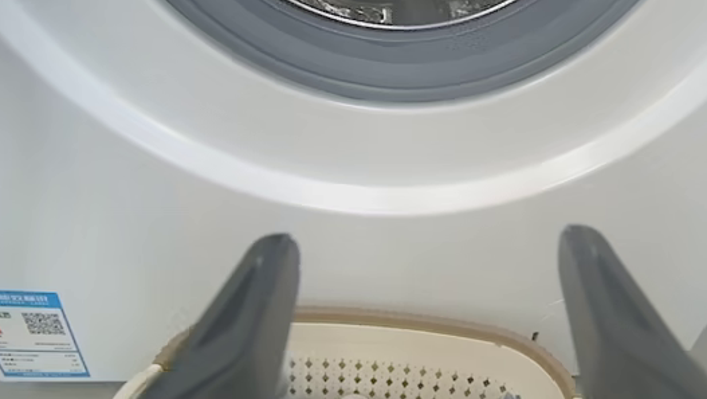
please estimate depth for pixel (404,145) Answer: It's roughly 40.8 cm from the lens.
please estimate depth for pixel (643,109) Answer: It's roughly 38.0 cm from the lens.
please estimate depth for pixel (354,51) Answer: It's roughly 37.4 cm from the lens.
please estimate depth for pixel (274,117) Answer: It's roughly 39.3 cm from the lens.
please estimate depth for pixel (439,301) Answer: It's roughly 48.8 cm from the lens.
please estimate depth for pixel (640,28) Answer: It's roughly 35.1 cm from the lens.
